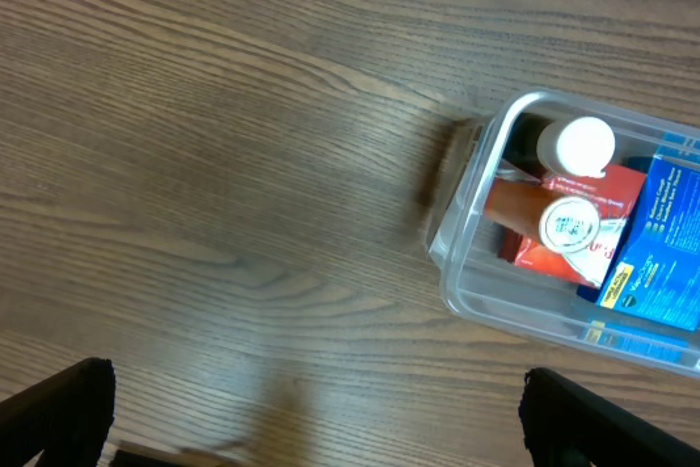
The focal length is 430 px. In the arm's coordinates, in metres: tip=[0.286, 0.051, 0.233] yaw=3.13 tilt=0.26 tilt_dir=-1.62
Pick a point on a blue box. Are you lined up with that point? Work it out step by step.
Blue box: pixel (674, 252)
Spot straight below the gripper: (312, 214)
Offset right in the picture ~ 0.258 m
Offset up in the picture ~ -0.017 m
Picture right, in the arm's axes = (cos(yaw), sin(yaw)) = (cos(3.13), sin(3.13)) = (-1.000, 0.012)
Picture up, in the arm's axes = (-sin(yaw), cos(yaw)) = (-0.012, -1.000)
Move = offset right * picture right + offset up * picture up = 0.258 * (-1.000, 0.012) + (-0.017) * (-0.012, -1.000) = (-0.258, 0.020) m
Target = tip + move = (0.286, 0.051) + (-0.258, 0.020) = (0.028, 0.071) m
Distance to move = sqrt((-0.258)**2 + 0.020**2) = 0.259 m
Lined up (within 0.02 m)? 0.259 >= 0.02, so no
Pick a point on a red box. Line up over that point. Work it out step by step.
Red box: pixel (581, 268)
Spot straight below the gripper: (312, 214)
Offset right in the picture ~ 0.195 m
Offset up in the picture ~ -0.031 m
Picture right, in the arm's axes = (cos(yaw), sin(yaw)) = (cos(3.13), sin(3.13)) = (-1.000, 0.012)
Picture up, in the arm's axes = (-sin(yaw), cos(yaw)) = (-0.012, -1.000)
Move = offset right * picture right + offset up * picture up = 0.195 * (-1.000, 0.012) + (-0.031) * (-0.012, -1.000) = (-0.195, 0.033) m
Target = tip + move = (0.286, 0.051) + (-0.195, 0.033) = (0.091, 0.084) m
Distance to move = sqrt((-0.195)**2 + 0.033**2) = 0.198 m
Lined up to begin with (within 0.02 m)? 0.198 >= 0.02, so no
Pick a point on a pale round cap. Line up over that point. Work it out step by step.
Pale round cap: pixel (574, 147)
Spot straight below the gripper: (312, 214)
Offset right in the picture ~ 0.131 m
Offset up in the picture ~ 0.055 m
Picture right, in the arm's axes = (cos(yaw), sin(yaw)) = (cos(3.13), sin(3.13)) = (-1.000, 0.012)
Picture up, in the arm's axes = (-sin(yaw), cos(yaw)) = (-0.012, -1.000)
Move = offset right * picture right + offset up * picture up = 0.131 * (-1.000, 0.012) + 0.055 * (-0.012, -1.000) = (-0.132, -0.053) m
Target = tip + move = (0.286, 0.051) + (-0.132, -0.053) = (0.154, -0.002) m
Distance to move = sqrt((-0.132)**2 + (-0.053)**2) = 0.142 m
Lined up to begin with (within 0.02 m)? 0.142 >= 0.02, so no
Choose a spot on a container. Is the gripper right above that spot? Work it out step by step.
Container: pixel (522, 302)
Spot straight below the gripper: (312, 214)
Offset right in the picture ~ 0.147 m
Offset up in the picture ~ -0.051 m
Picture right, in the arm's axes = (cos(yaw), sin(yaw)) = (cos(3.13), sin(3.13)) = (-1.000, 0.012)
Picture up, in the arm's axes = (-sin(yaw), cos(yaw)) = (-0.012, -1.000)
Move = offset right * picture right + offset up * picture up = 0.147 * (-1.000, 0.012) + (-0.051) * (-0.012, -1.000) = (-0.146, 0.053) m
Target = tip + move = (0.286, 0.051) + (-0.146, 0.053) = (0.140, 0.104) m
Distance to move = sqrt((-0.146)**2 + 0.053**2) = 0.155 m
Lined up (within 0.02 m)? 0.155 >= 0.02, so no
